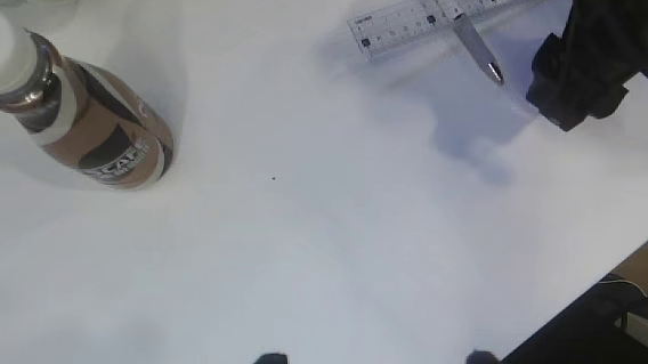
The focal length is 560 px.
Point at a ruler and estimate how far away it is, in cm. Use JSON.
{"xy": [440, 17], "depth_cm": 39.7}
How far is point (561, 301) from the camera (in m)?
0.38
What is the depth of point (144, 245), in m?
0.38
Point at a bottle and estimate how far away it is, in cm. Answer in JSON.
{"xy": [86, 120], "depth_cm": 27.9}
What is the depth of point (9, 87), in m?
0.23
